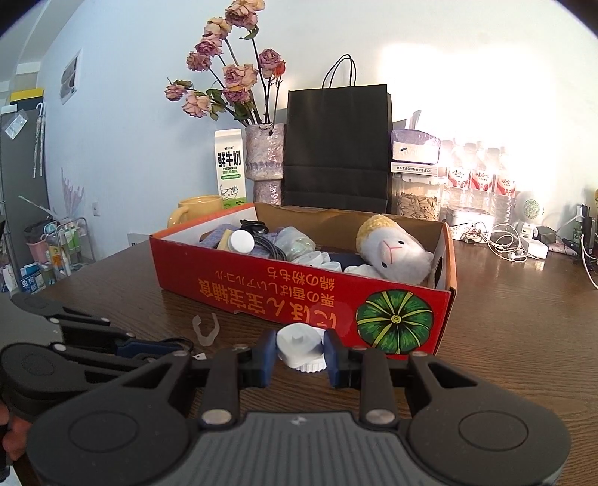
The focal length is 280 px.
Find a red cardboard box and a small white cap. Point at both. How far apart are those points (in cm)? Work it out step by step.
Red cardboard box: at (283, 292), depth ≈ 23.1 cm
Small white cap: at (242, 242), depth ≈ 30.3 cm
Gap in the image plane ≈ 7.1 cm
Depth gap = 30.3 − 23.1 = 7.2 cm
Straight-line distance = √(gap in the image plane² + depth gap²) = √(7.1² + 7.2²) = 10.1 cm
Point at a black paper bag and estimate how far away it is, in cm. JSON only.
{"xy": [337, 145], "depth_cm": 58.4}
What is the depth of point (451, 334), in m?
0.236
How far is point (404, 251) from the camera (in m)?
0.250
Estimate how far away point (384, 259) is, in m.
0.258
